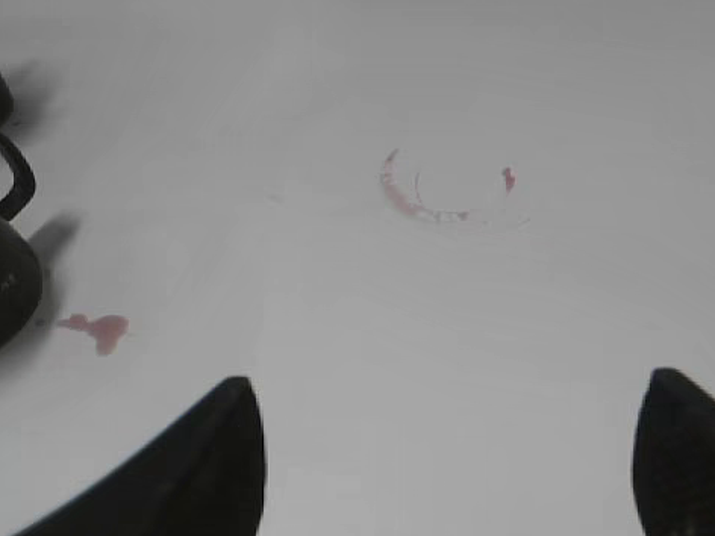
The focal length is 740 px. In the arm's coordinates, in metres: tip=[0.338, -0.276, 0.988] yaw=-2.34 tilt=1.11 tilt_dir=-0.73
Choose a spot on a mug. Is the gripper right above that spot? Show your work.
Mug: at (8, 274)
Where the gripper would land: below the picture
Gap right in the picture ≈ -0.230 m
Gap up in the picture ≈ 0.185 m
Picture right, in the arm's axes = (cos(yaw), sin(yaw)) = (cos(-2.34), sin(-2.34)) = (-0.696, -0.718)
Picture up, in the arm's axes = (-sin(yaw), cos(yaw)) = (0.718, -0.696)
Move = gap right × picture right + gap up × picture up = -0.230 × (-0.696, -0.718) + 0.185 × (0.718, -0.696) = (0.293, 0.036) m
Goal = tip + move = (0.338, -0.276) + (0.293, 0.036) = (0.631, -0.240) m
Length of the move = √(0.293² + 0.036²) = 0.295 m
Lined up (within 0.02 m)? 0.295 ≥ 0.02, so no
